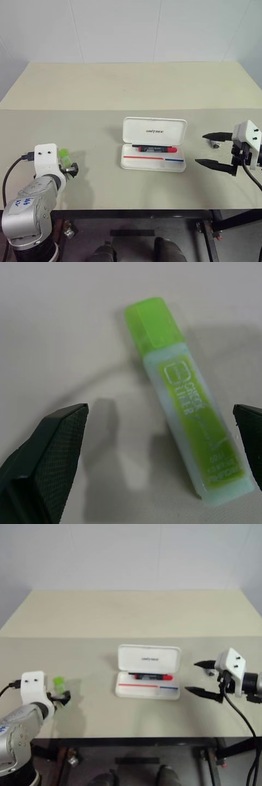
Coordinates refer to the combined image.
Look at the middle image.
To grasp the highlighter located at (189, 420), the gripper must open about 2.4 cm.
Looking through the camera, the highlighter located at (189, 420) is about 9.8 cm away.
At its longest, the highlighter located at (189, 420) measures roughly 10.6 cm.
